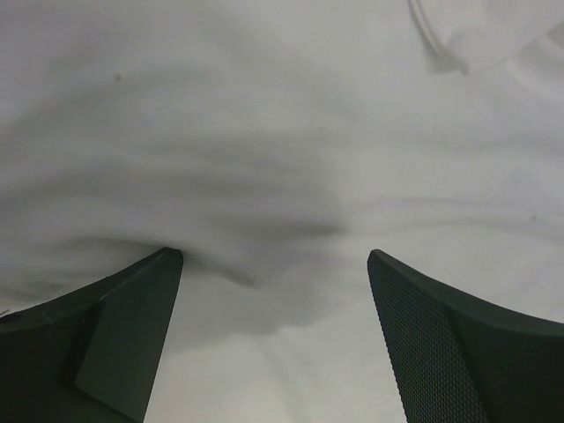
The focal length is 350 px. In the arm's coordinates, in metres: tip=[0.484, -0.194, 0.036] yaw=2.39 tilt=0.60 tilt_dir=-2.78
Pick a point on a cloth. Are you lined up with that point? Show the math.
Cloth: at (478, 33)
Going straight down, the gripper lands at: (261, 240)
Gap right in the image ≈ 0.101 m
Gap up in the image ≈ 0.093 m
Image right, in the arm's axes = (cos(yaw), sin(yaw)) = (cos(2.39), sin(2.39)) = (-0.731, 0.683)
Image up, in the arm's axes = (-sin(yaw), cos(yaw)) = (-0.683, -0.731)
Move = gap right × image right + gap up × image up = 0.101 × (-0.731, 0.683) + 0.093 × (-0.683, -0.731) = (-0.137, 0.001) m
Target = tip + move = (0.484, -0.194) + (-0.137, 0.001) = (0.347, -0.193) m
Length of the move = √((-0.137)² + 0.001²) = 0.137 m
Lined up (within 0.02 m)? 0.137 ≥ 0.02, so no
